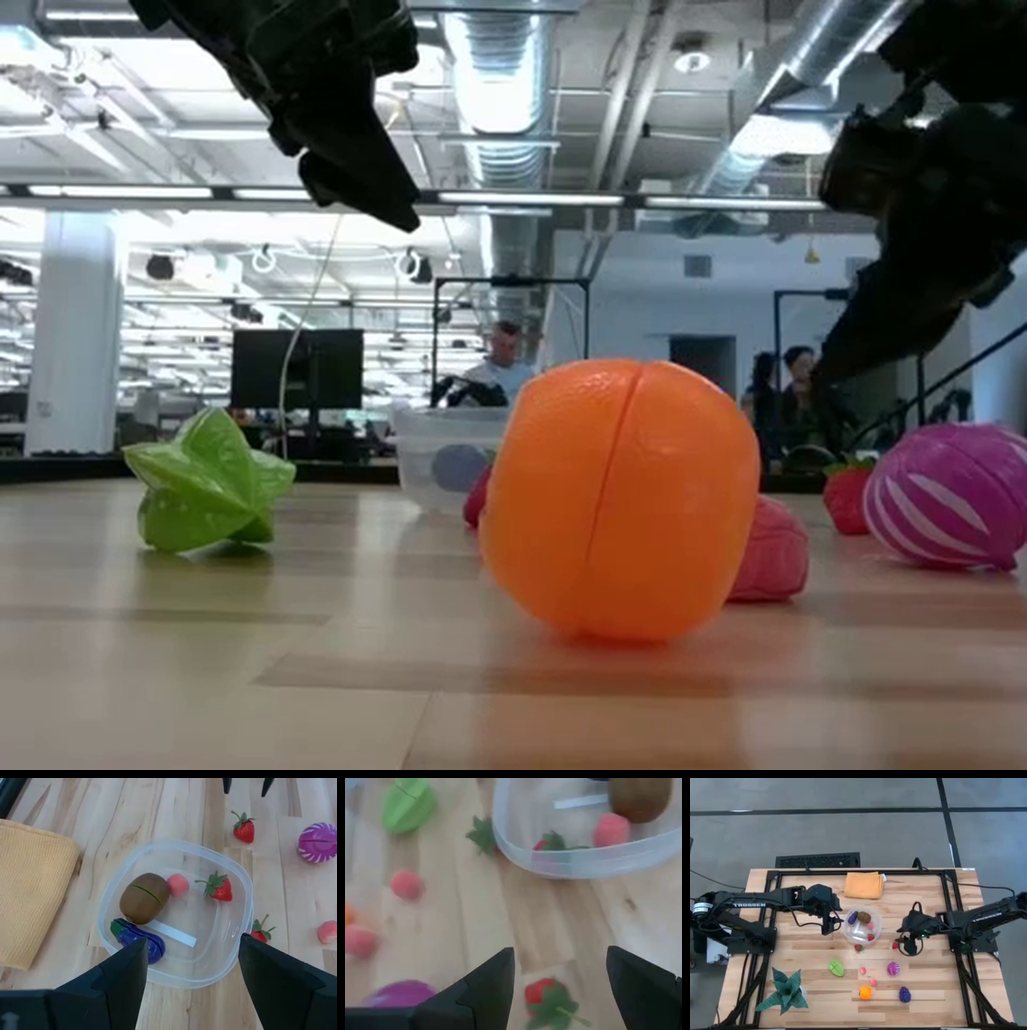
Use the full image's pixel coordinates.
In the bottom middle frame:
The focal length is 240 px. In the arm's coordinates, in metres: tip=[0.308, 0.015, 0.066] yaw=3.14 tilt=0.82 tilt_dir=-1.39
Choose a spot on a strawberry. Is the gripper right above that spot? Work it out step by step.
Strawberry: pixel (548, 999)
Spot straight below the gripper: (574, 986)
Gap right in the image ≈ -0.015 m
Gap up in the image ≈ -0.013 m
Image right, in the arm's axes = (cos(yaw), sin(yaw)) = (cos(3.14), sin(3.14)) = (-1.000, 0.002)
Image up, in the arm's axes = (-sin(yaw), cos(yaw)) = (-0.002, -1.000)
Move = gap right × image right + gap up × image up = -0.015 × (-1.000, 0.002) + (-0.013) × (-0.002, -1.000) = (0.015, 0.013) m
New position = tip + move = (0.308, 0.015) + (0.015, 0.013) = (0.323, 0.028) m
Length of the move = √(0.015² + 0.013²) = 0.01985 m
Lined up (within 0.02 m)? 0.01985 < 0.02, so yes
